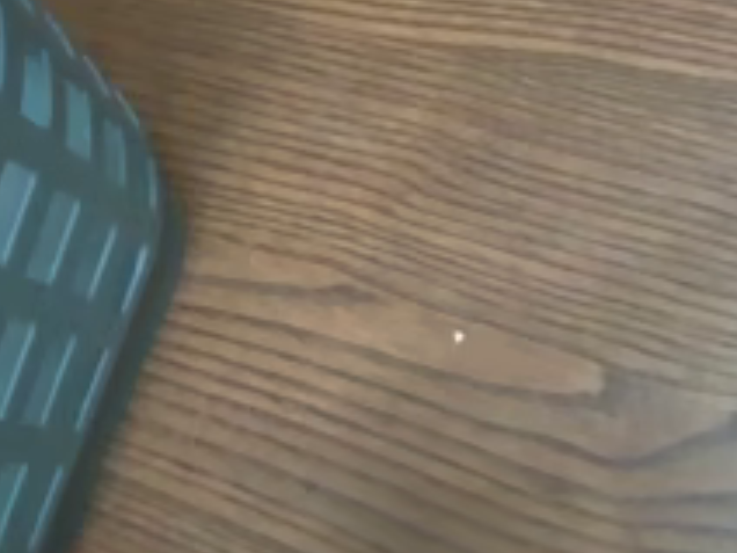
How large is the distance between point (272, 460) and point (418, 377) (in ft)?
0.17

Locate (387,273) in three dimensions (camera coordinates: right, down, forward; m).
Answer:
(0.005, 0.000, 0.352)

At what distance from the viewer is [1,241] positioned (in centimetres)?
25.6

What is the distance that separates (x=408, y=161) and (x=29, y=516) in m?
0.16

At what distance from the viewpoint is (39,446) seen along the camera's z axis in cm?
30.2

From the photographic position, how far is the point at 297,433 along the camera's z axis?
0.35 metres

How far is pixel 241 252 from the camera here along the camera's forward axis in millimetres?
368

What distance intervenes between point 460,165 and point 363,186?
1.23 inches

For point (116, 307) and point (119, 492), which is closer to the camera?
point (116, 307)

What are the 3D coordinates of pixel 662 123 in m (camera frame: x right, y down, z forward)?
(0.085, -0.044, 0.339)

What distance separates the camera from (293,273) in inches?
14.20

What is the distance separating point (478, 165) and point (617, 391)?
0.266 feet

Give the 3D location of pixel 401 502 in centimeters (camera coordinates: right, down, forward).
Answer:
(0.9, 6.8, 33.4)

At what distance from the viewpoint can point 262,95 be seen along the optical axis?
1.243 ft

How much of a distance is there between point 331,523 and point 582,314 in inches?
3.81

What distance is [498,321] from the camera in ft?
1.11

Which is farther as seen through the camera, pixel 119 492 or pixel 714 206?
pixel 119 492

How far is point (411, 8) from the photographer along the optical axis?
371mm

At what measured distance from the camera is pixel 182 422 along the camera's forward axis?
0.36m

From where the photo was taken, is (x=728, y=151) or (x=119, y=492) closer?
(x=728, y=151)

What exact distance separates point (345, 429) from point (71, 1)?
0.618ft
